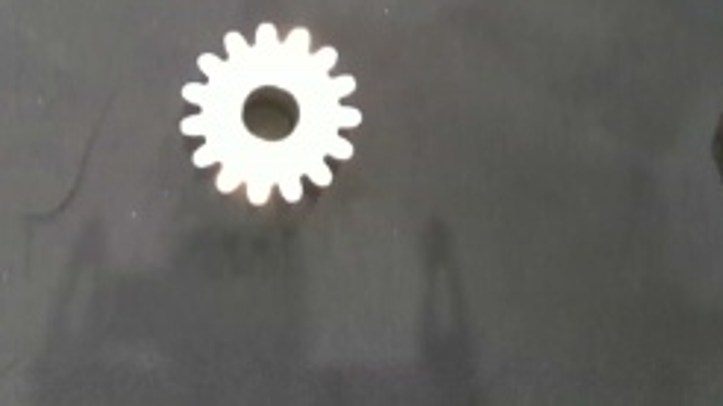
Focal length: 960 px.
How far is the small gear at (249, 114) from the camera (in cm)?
26.4
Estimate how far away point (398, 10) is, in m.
0.297
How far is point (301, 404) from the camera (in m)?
0.287
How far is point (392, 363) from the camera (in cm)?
28.9
